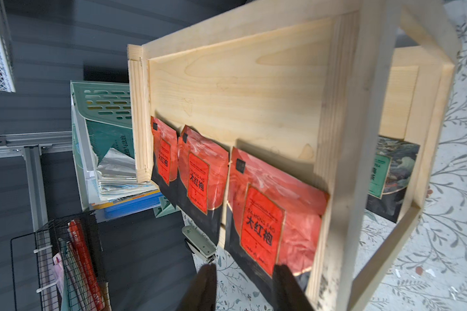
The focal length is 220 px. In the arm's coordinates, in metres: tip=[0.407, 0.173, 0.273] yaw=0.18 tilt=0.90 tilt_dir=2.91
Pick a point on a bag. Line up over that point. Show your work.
Bag: pixel (275, 207)
Where the gripper would land: (300, 243)
Error right in the image ≈ -0.020 m
Error up in the image ≈ 0.013 m
Image right, in the arm's axes = (cos(yaw), sin(yaw)) = (cos(0.18), sin(0.18)) = (0.984, 0.179)
Image up, in the arm's axes = (-sin(yaw), cos(yaw)) = (-0.179, 0.984)
Move = error right × image right + error up × image up = -0.020 × (0.984, 0.179) + 0.013 × (-0.179, 0.984) = (-0.022, 0.009) m
New position = tip + move = (0.407, 0.173) + (-0.022, 0.009) = (0.385, 0.182) m
Distance to move = √((-0.022)² + 0.009²) = 0.024 m
Lined up before moving (within 0.02 m)? 0.024 ≥ 0.02, so no
